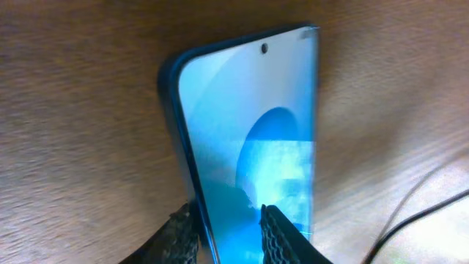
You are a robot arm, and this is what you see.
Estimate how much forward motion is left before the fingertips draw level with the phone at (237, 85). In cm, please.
2.5 cm.
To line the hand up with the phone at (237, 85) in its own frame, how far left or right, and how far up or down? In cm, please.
Right 0.2 cm / up 4.7 cm.
